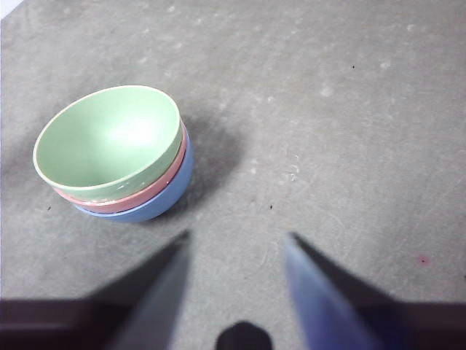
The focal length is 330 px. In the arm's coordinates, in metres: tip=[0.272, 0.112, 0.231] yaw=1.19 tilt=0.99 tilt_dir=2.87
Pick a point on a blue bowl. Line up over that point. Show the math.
Blue bowl: pixel (167, 197)
Going straight down, the gripper lands at: (275, 333)
Offset right in the picture: about -0.100 m
Offset up in the picture: about 0.121 m
Picture right, in the arm's axes = (cos(yaw), sin(yaw)) = (cos(1.19), sin(1.19)) = (0.372, 0.928)
Picture up, in the arm's axes = (-sin(yaw), cos(yaw)) = (-0.928, 0.372)
Move = offset right * picture right + offset up * picture up = -0.100 * (0.372, 0.928) + 0.121 * (-0.928, 0.372) = (-0.149, -0.048) m
New position = tip + move = (0.272, 0.112) + (-0.149, -0.048) = (0.123, 0.064) m
Distance to move = sqrt((-0.149)^2 + (-0.048)^2) = 0.157 m
Lined up to begin with (within 0.02 m)? 0.157 >= 0.02, so no
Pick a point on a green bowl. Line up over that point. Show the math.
Green bowl: pixel (113, 141)
Going straight down, the gripper lands at: (275, 333)
Offset right in the picture: about -0.186 m
Offset up in the picture: about 0.215 m
Picture right, in the arm's axes = (cos(yaw), sin(yaw)) = (cos(1.19), sin(1.19)) = (0.372, 0.928)
Picture up, in the arm's axes = (-sin(yaw), cos(yaw)) = (-0.928, 0.372)
Move = offset right * picture right + offset up * picture up = -0.186 * (0.372, 0.928) + 0.215 * (-0.928, 0.372) = (-0.269, -0.093) m
New position = tip + move = (0.272, 0.112) + (-0.269, -0.093) = (0.003, 0.019) m
Distance to move = sqrt((-0.269)^2 + (-0.093)^2) = 0.285 m
Lined up to begin with (within 0.02 m)? 0.285 >= 0.02, so no
